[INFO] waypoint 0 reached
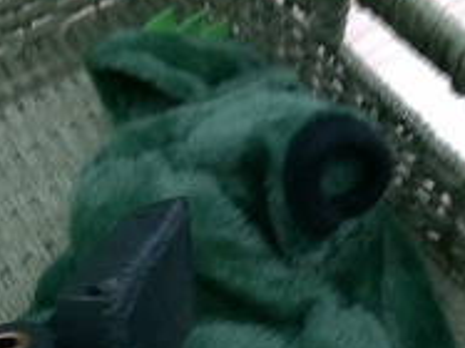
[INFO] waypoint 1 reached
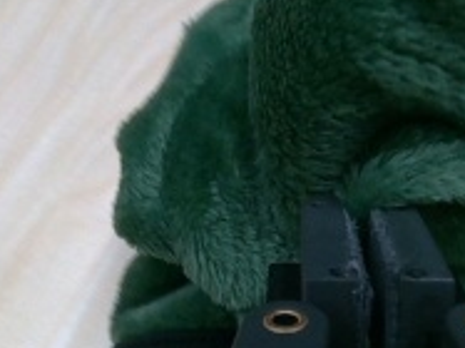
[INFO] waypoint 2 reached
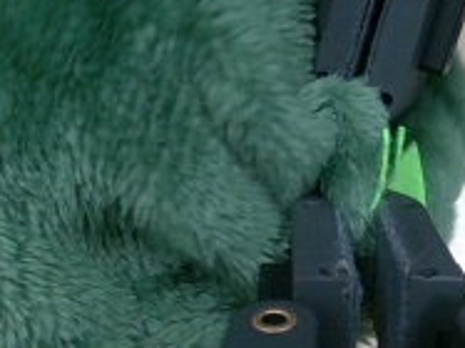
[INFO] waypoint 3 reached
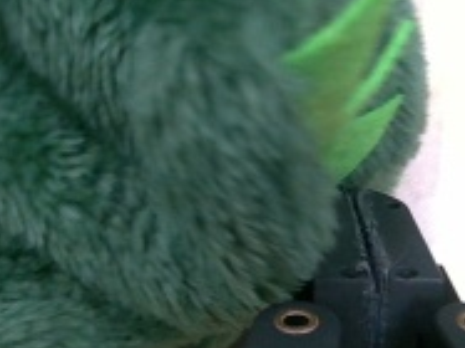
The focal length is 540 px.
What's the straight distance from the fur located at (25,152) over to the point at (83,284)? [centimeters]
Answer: approximately 2.4 cm
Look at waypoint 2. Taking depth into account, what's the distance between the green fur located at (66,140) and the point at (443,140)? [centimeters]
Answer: approximately 7.2 cm
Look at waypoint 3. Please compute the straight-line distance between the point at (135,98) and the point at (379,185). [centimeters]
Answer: approximately 5.9 cm
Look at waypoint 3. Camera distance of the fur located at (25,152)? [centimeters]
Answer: approximately 8.7 cm
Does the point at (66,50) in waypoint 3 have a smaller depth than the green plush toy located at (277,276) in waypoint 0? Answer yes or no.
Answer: yes
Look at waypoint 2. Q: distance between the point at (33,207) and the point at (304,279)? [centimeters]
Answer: approximately 4.5 cm
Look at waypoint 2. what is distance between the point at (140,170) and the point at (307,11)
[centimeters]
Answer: approximately 4.0 cm
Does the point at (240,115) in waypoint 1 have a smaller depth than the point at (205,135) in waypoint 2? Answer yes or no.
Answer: no
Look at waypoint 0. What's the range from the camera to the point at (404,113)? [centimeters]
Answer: approximately 19.6 cm
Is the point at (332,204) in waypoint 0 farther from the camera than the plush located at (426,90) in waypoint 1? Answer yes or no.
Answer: yes
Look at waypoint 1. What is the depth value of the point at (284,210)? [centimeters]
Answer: approximately 11.5 cm
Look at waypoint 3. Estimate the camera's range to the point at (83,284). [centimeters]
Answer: approximately 9.4 cm
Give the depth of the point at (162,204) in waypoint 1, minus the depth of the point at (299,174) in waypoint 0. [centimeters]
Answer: -2.3 cm
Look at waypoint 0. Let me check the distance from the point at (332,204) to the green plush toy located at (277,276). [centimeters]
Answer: approximately 2.9 cm
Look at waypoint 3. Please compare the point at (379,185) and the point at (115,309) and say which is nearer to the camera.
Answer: the point at (115,309)
